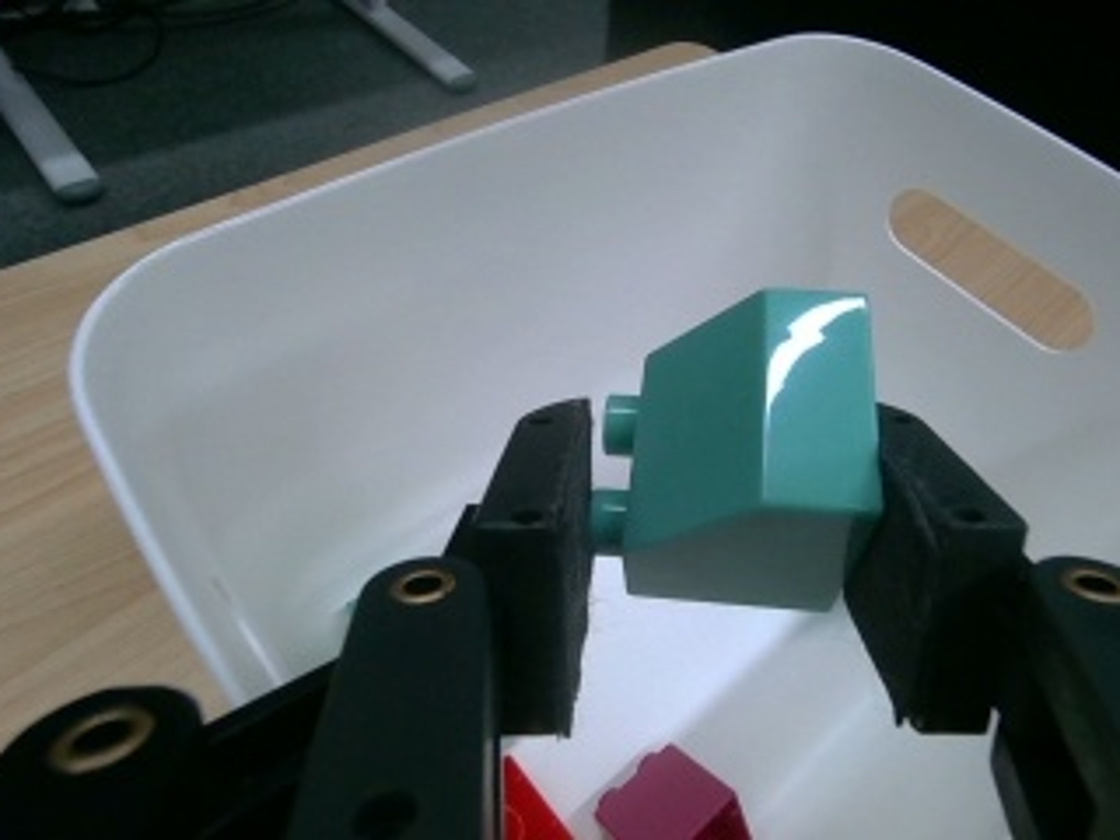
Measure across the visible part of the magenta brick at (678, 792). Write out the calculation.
True span ≈ 3.8 cm
Edges: (607, 792), (733, 792)
Span in pixels = 733 − 607 = 126 px
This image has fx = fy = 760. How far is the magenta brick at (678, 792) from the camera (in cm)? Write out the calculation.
Distance from the camera = focal length × true span ÷ span in pixels = 760 × 3.8 ÷ 126 = 22.9 cm
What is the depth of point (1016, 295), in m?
0.422
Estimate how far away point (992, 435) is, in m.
0.292
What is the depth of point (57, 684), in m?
0.236
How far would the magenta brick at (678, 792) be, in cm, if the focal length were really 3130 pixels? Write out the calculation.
Distance from the camera = focal length × true span ÷ span in pixels = 3130 × 3.8 ÷ 126 = 94.4 cm
